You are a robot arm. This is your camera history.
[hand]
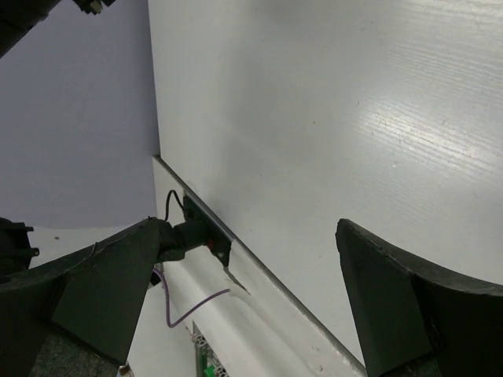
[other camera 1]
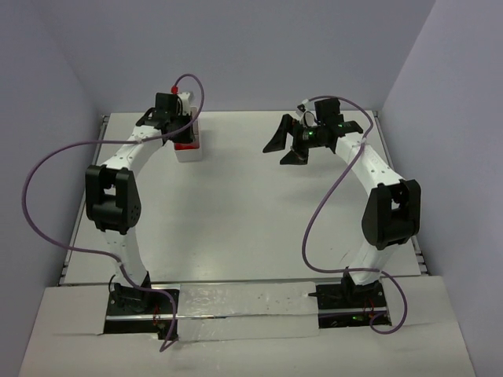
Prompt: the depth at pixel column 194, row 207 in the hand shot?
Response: About 0.701 meters

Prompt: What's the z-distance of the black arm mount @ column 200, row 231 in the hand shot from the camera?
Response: About 0.666 meters

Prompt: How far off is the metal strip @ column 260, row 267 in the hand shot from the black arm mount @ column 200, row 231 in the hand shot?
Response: About 0.177 meters

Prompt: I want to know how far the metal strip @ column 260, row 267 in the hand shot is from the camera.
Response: About 0.552 meters

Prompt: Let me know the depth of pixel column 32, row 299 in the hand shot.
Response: About 0.068 meters

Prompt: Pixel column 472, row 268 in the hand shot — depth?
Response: About 0.260 meters

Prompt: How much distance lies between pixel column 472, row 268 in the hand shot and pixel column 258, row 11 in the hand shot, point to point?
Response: About 0.363 meters

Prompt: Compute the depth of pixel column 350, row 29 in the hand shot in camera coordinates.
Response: About 0.291 meters

